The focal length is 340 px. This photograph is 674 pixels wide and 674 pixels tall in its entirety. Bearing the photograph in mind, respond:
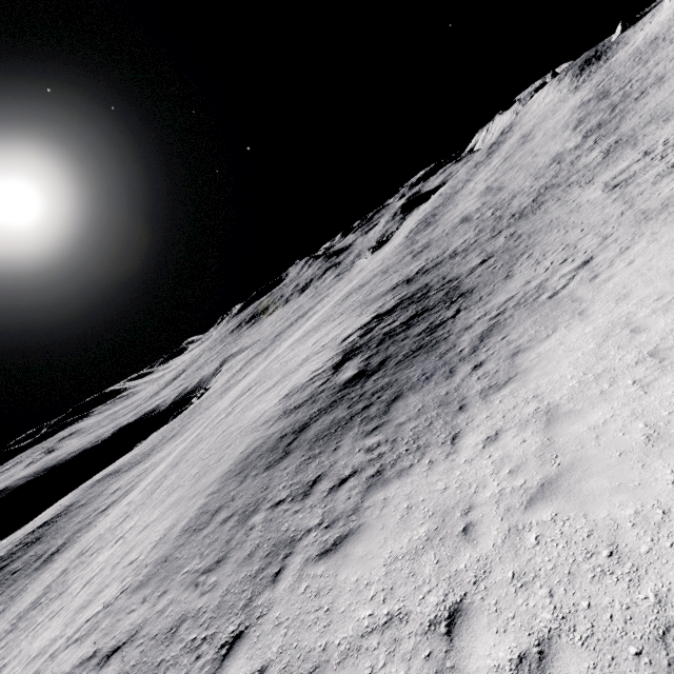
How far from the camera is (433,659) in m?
3.91

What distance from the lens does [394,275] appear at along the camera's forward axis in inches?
1580

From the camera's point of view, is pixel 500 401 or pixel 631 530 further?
pixel 500 401

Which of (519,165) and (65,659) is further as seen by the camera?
(519,165)

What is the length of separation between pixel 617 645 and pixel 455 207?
70718 millimetres

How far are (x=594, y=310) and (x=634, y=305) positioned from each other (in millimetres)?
1320

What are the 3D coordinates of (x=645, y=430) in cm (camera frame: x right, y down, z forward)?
(444, 134, 486)

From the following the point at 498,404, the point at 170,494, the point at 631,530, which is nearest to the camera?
the point at 631,530

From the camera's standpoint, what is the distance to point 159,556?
1062 centimetres

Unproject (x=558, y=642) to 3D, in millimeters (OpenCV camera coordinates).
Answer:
(2169, 2993, 3297)

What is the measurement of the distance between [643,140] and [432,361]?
89.4 ft

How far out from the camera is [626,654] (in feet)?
9.56

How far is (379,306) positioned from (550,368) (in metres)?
20.2

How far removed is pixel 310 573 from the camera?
646 centimetres

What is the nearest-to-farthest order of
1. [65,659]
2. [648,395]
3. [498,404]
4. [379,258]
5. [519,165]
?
[648,395] < [498,404] < [65,659] < [519,165] < [379,258]

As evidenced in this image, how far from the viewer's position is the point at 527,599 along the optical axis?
3.84m

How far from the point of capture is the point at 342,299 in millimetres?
49906

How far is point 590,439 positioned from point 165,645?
9.00 m

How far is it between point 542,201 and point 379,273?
2463 centimetres

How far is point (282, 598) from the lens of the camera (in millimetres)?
6242

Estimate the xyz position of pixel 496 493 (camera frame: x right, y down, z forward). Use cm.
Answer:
(266, 261, 563)

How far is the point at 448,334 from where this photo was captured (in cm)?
1520

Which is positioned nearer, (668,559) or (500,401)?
(668,559)
